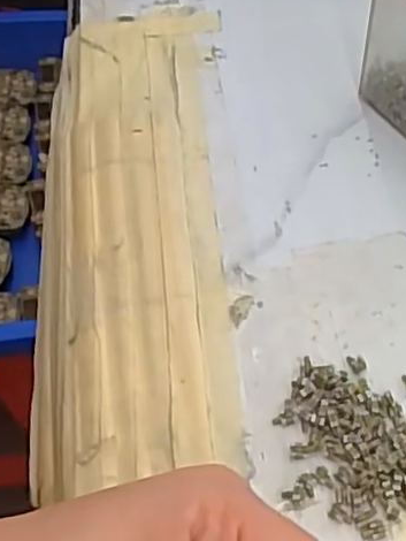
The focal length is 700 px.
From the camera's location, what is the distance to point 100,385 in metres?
0.266

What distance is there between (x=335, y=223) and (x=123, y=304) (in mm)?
99

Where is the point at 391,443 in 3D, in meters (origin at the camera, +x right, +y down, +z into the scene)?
(0.068, 0.062, 0.252)

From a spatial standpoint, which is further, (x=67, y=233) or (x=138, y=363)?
(x=67, y=233)

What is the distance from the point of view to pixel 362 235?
1.002 feet

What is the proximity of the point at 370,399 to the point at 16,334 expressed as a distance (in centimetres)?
34.7

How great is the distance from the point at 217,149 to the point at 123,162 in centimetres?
4.6

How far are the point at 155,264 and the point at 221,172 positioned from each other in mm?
62

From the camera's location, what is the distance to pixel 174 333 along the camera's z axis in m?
0.278

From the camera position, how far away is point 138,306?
0.283 m

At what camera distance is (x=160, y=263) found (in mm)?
294

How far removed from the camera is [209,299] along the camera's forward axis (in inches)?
11.38

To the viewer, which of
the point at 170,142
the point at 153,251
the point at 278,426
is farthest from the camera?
the point at 170,142

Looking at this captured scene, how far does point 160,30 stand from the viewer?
0.377 metres

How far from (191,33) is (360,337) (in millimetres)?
193

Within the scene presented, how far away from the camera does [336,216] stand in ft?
1.019

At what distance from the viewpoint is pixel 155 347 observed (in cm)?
27.4

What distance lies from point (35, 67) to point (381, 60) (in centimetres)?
50.8

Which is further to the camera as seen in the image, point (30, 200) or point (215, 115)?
point (30, 200)

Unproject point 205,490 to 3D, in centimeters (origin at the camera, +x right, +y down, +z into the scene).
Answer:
(0.1, 5.2, 16.9)

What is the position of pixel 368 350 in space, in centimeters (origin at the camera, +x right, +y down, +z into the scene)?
(6.6, 3.2, 27.5)

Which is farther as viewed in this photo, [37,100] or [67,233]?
[37,100]

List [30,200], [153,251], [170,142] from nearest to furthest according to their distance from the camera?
[153,251], [170,142], [30,200]
